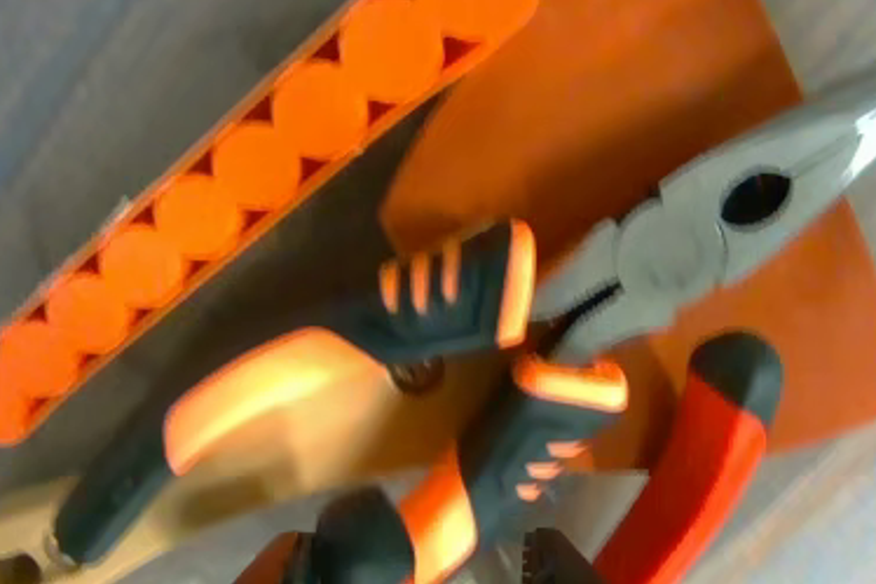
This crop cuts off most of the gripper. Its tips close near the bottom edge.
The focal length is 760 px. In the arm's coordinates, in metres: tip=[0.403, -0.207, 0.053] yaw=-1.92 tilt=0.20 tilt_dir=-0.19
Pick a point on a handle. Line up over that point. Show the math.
Handle: pixel (701, 470)
Spot straight below the gripper: (426, 451)
Offset right in the picture ≈ 0.045 m
Offset up in the picture ≈ -0.001 m
Picture right, in the arm's axes = (cos(yaw), sin(yaw)) = (cos(-1.92), sin(-1.92)) = (-0.342, -0.940)
Picture up, in the arm's axes = (-sin(yaw), cos(yaw)) = (0.940, -0.342)
Move = offset right × picture right + offset up × picture up = 0.045 × (-0.342, -0.940) + (-0.001) × (0.940, -0.342) = (-0.016, -0.042) m
New position = tip + move = (0.403, -0.207) + (-0.016, -0.042) = (0.387, -0.249) m
Length of the move = √((-0.016)² + (-0.042)²) = 0.045 m
Lined up before the move (within 0.02 m)? 0.045 ≥ 0.02, so no
